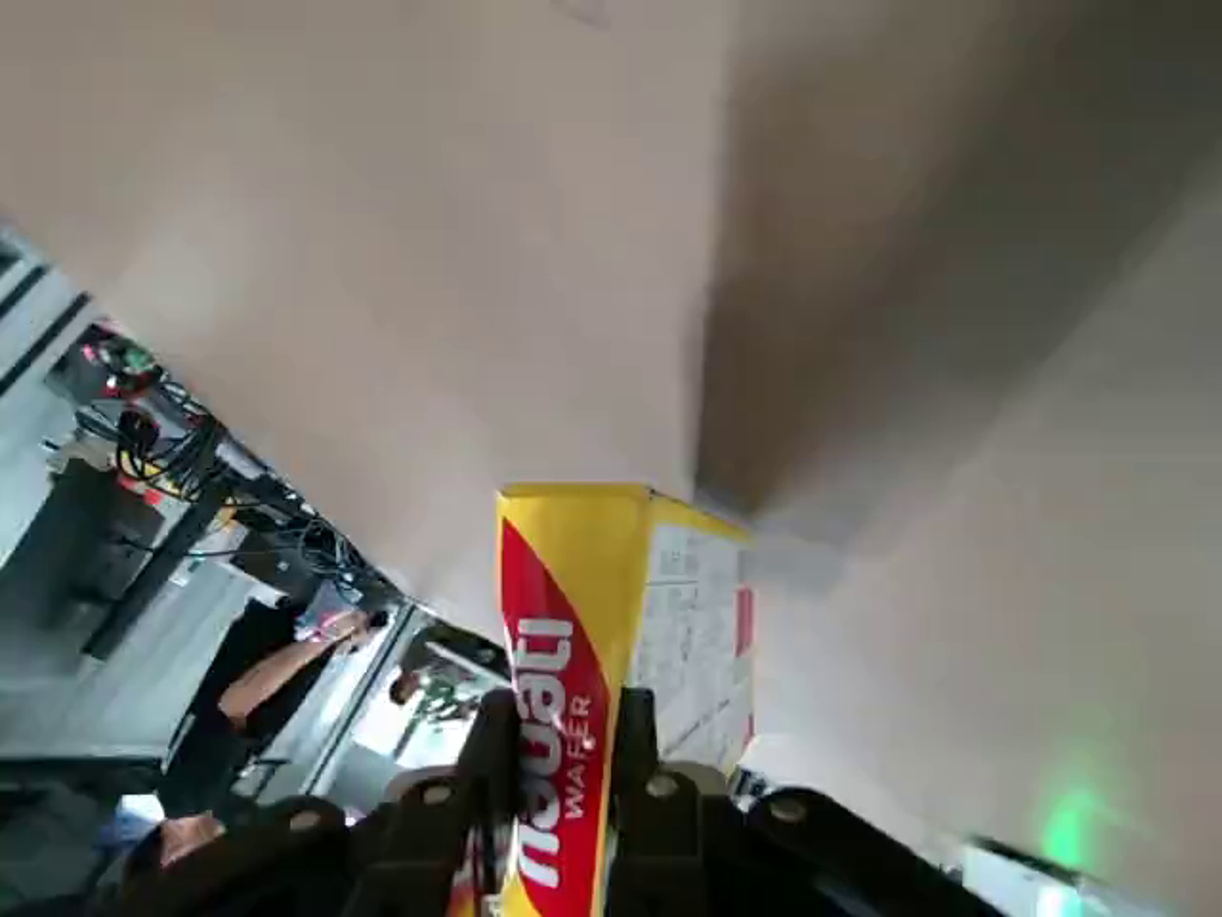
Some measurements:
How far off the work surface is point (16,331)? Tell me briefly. Its height is 0.050 metres.
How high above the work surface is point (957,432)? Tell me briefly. It's 0.000 metres up.
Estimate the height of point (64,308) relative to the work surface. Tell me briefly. It's 0.021 metres up.
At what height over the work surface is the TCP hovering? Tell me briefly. The tips are 0.114 metres up.
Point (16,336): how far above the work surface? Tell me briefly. Its height is 0.053 metres.
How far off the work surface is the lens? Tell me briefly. It's 0.119 metres up.
